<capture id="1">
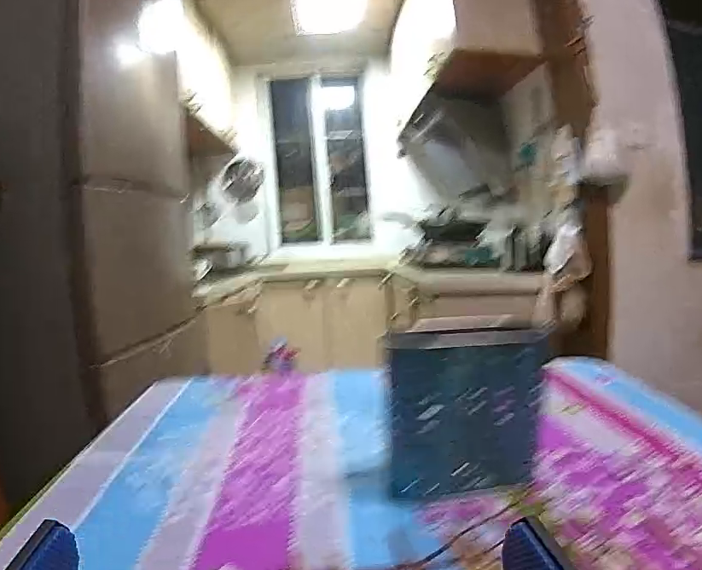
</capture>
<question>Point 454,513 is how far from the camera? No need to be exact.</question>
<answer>approximately 39 cm</answer>
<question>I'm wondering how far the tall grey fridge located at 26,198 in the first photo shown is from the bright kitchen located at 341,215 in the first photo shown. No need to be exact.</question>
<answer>approximately 309 cm</answer>
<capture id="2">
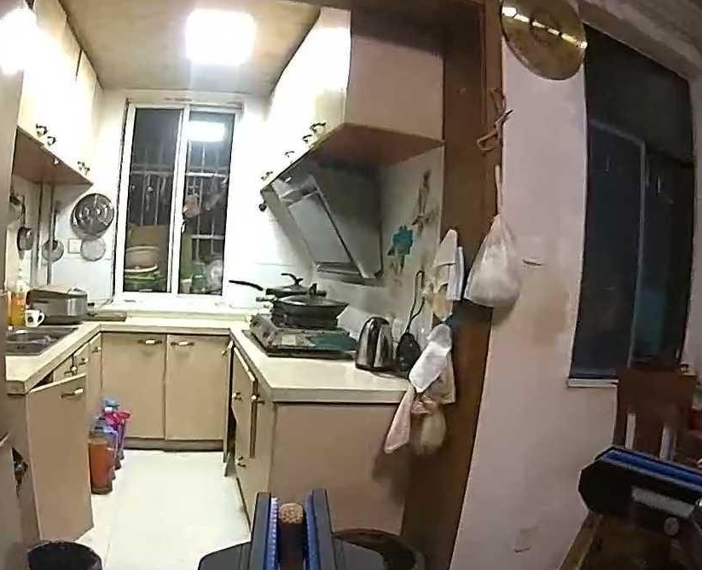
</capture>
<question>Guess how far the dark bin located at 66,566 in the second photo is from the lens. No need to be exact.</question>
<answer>approximately 132 cm</answer>
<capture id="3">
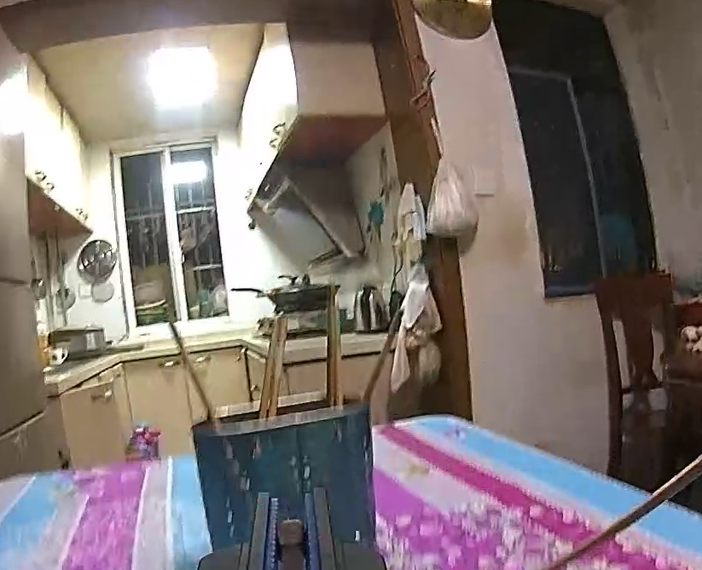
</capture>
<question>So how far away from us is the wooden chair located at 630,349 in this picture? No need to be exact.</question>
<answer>approximately 191 cm</answer>
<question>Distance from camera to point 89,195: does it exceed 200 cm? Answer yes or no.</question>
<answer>yes</answer>
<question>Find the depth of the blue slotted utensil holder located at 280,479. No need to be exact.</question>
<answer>approximately 38 cm</answer>
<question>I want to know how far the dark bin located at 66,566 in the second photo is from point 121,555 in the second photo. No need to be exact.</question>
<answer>approximately 46 cm</answer>
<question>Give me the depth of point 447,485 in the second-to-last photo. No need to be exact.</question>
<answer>approximately 160 cm</answer>
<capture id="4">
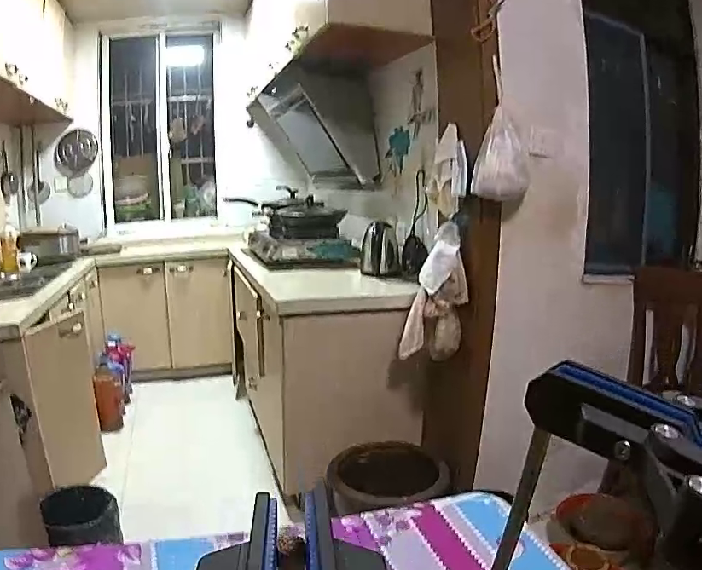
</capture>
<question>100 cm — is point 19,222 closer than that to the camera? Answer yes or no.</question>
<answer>no</answer>
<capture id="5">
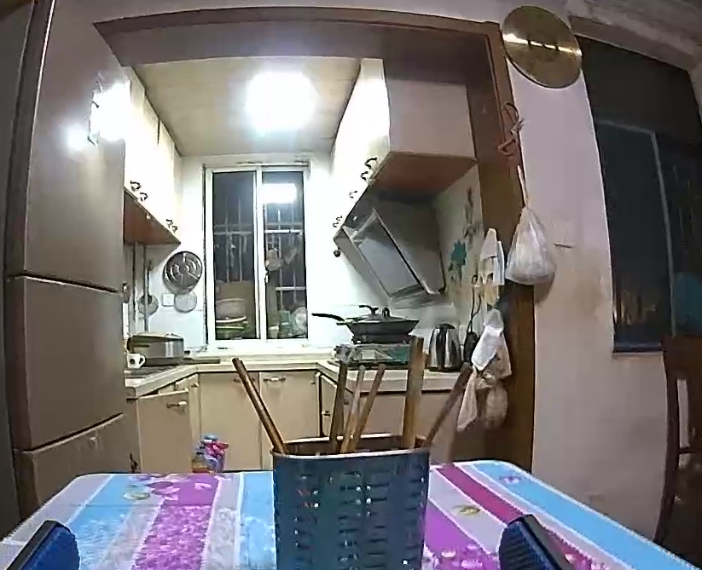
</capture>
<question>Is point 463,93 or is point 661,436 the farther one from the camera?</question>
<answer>point 463,93</answer>
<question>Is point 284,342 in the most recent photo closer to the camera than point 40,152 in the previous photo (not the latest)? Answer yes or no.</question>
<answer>no</answer>
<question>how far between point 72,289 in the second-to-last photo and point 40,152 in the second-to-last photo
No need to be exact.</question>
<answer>approximately 133 cm</answer>
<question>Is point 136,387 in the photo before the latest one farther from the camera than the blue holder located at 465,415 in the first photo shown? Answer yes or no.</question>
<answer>yes</answer>
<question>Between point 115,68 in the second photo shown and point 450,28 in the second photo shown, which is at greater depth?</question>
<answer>point 115,68 in the second photo shown</answer>
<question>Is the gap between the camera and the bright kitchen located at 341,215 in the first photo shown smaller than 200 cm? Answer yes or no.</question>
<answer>no</answer>
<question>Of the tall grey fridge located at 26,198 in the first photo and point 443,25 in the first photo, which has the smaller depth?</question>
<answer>the tall grey fridge located at 26,198 in the first photo</answer>
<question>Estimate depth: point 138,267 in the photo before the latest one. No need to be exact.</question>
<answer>approximately 282 cm</answer>
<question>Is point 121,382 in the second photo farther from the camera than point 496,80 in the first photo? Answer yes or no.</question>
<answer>yes</answer>
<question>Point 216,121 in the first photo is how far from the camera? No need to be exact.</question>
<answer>approximately 290 cm</answer>
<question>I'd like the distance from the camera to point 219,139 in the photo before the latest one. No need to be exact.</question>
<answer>approximately 338 cm</answer>
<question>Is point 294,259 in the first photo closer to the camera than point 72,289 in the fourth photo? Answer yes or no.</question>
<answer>no</answer>
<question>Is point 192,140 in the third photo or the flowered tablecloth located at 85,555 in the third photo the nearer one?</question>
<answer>the flowered tablecloth located at 85,555 in the third photo</answer>
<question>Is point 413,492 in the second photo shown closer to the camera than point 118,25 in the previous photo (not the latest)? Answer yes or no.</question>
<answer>yes</answer>
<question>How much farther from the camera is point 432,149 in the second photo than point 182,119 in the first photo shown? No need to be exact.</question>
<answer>51 cm</answer>
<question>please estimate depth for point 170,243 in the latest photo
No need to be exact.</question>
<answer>approximately 363 cm</answer>
